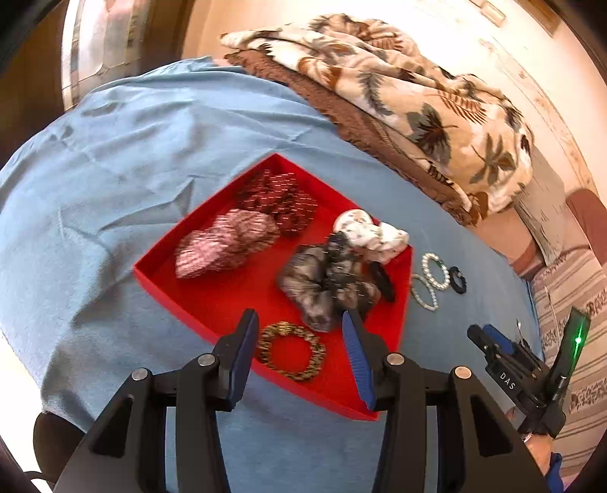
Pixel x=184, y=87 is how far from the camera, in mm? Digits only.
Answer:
383
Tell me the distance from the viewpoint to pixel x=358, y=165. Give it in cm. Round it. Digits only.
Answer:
44
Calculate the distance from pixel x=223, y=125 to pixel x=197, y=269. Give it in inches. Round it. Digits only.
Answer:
12
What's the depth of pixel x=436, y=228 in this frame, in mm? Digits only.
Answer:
441
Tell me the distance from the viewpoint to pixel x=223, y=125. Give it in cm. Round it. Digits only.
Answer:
35
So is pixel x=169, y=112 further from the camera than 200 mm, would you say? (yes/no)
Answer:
yes
